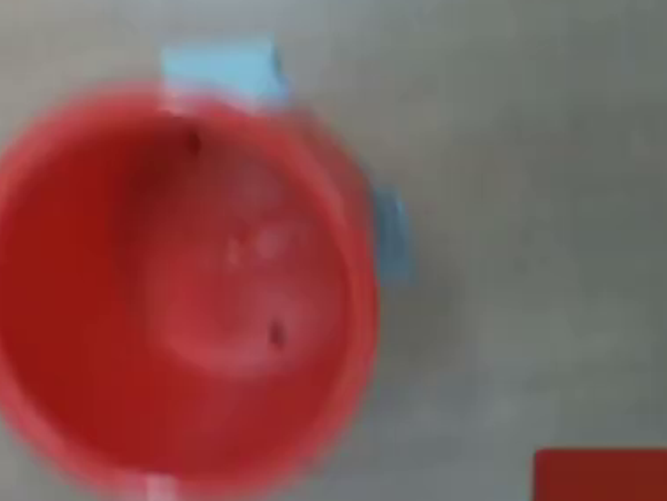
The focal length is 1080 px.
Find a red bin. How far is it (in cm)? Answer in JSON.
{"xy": [167, 282], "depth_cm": 31.4}
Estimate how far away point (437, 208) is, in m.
0.310
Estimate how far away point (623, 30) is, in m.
0.295
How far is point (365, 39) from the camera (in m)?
0.301
